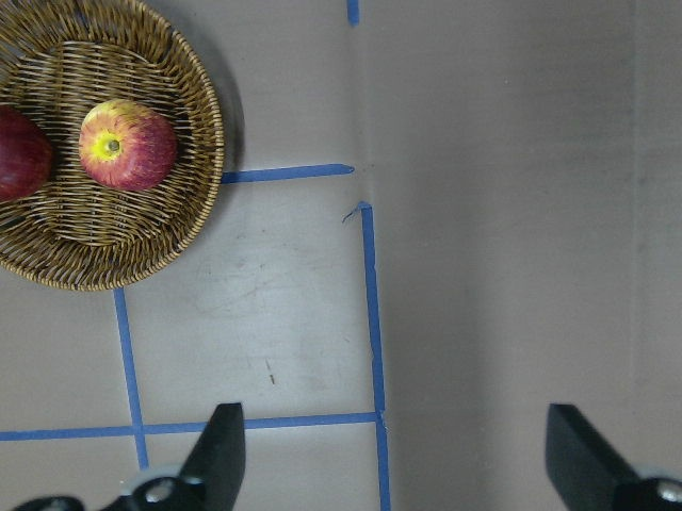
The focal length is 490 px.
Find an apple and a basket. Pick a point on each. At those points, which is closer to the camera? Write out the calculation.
Apple: at (129, 143), depth ≈ 38.0 cm
Basket: at (81, 234), depth ≈ 44.7 cm
Comparison: 38.0 < 44.7
Closer: apple
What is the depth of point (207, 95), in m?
0.400
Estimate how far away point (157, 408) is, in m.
0.471
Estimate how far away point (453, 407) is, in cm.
46.5
